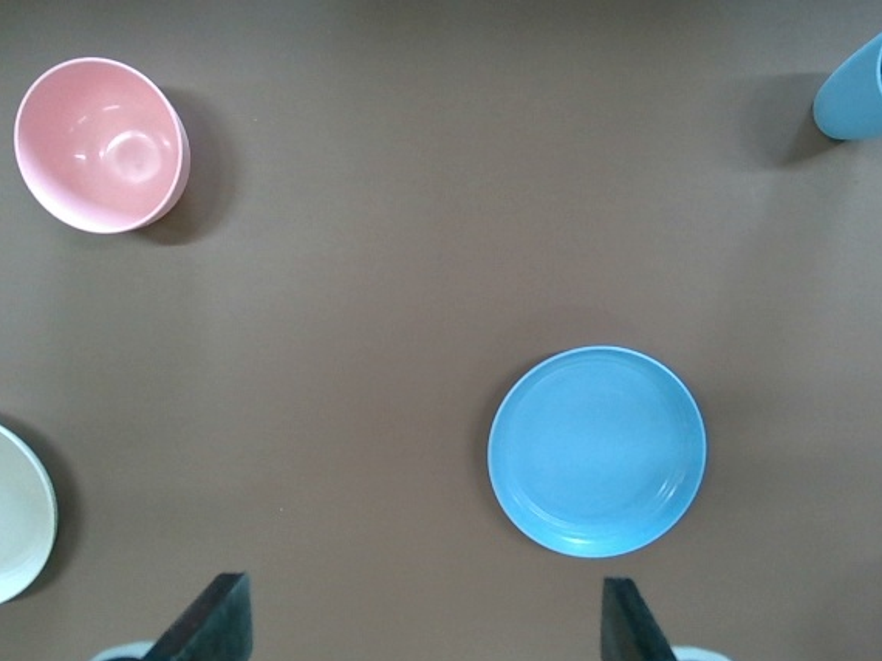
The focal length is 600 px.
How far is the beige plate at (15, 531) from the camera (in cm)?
58.5
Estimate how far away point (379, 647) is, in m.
0.597
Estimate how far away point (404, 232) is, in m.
0.540
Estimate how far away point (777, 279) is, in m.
0.544
